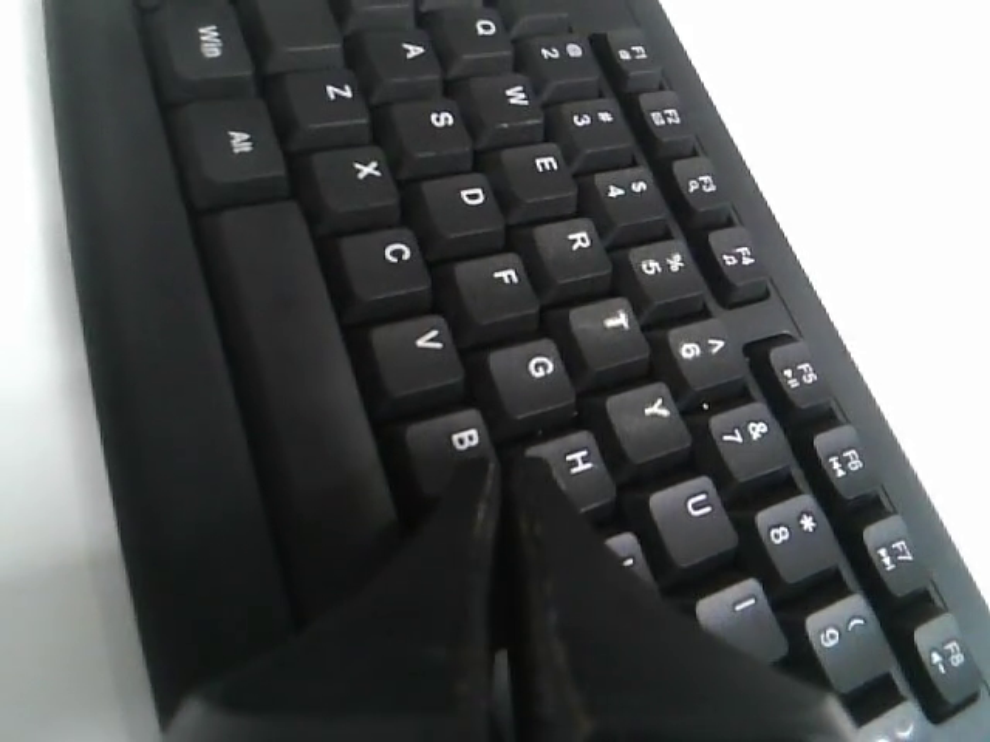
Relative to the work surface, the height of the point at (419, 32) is 0.8 in.
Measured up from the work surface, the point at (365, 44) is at 0.8 in.
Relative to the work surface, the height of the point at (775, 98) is 0.0 in.
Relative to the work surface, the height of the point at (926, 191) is 0.0 in.
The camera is 5.6 in above the work surface.
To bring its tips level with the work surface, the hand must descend 1.0 in.
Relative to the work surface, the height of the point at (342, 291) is 0.7 in.
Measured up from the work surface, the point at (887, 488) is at 0.9 in.
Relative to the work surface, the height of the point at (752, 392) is 0.8 in.
